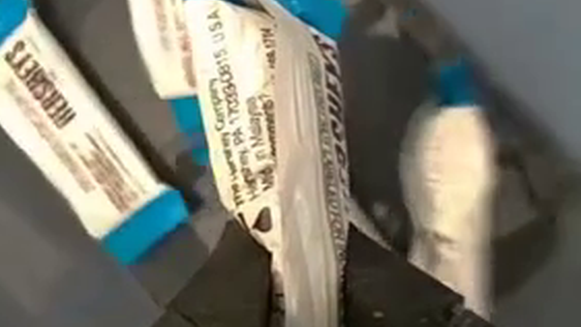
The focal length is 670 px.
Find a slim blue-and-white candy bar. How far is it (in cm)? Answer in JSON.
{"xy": [44, 106], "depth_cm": 20.8}
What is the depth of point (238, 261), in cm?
8.7
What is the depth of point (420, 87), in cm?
19.3
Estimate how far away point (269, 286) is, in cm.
8.3
